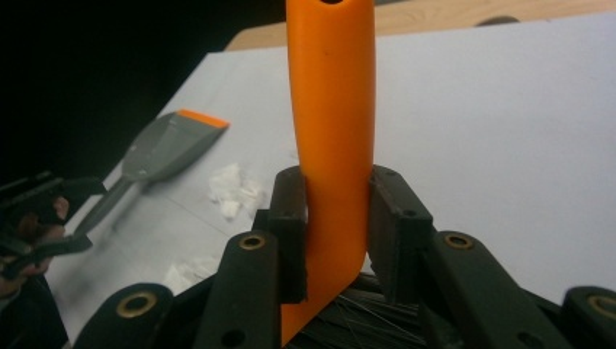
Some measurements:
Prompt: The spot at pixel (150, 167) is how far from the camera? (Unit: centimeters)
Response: about 51.2 cm

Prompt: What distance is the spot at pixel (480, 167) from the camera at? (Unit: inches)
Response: about 9.2 in

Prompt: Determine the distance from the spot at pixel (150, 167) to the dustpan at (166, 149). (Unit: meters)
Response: about 0.040 m

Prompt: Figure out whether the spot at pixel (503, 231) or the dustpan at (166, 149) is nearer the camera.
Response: the spot at pixel (503, 231)

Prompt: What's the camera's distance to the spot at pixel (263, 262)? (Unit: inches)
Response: about 2.5 in

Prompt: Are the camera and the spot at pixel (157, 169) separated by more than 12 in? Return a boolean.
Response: true

